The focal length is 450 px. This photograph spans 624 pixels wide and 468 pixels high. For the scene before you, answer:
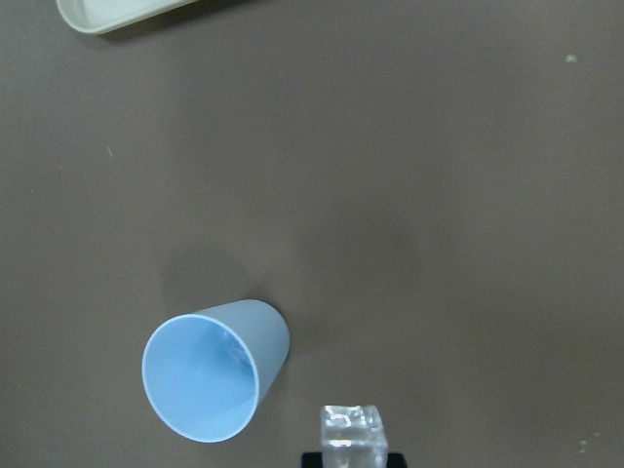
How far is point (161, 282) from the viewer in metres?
0.361

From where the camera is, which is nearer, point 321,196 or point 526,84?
point 526,84

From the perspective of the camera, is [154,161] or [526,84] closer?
[526,84]

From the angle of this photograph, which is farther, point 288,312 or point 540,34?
point 288,312

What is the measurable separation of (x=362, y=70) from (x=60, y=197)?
27.3 cm

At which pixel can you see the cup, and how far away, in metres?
(210, 370), 0.320 metres

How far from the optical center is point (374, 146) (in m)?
0.304

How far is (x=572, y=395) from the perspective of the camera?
27.9cm

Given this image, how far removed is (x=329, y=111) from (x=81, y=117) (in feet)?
0.694

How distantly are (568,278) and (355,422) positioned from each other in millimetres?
187

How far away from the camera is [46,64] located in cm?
37.8

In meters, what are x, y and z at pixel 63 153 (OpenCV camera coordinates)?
(-0.210, -0.067, 0.379)

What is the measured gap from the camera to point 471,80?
28.3cm

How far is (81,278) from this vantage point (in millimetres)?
384

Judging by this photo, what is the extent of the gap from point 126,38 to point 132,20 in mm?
17

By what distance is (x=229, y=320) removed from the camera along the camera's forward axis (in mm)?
264

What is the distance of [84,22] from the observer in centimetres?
35.8

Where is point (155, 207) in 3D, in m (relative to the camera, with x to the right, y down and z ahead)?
(-0.125, -0.020, 0.357)

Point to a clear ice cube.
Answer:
[353,429]
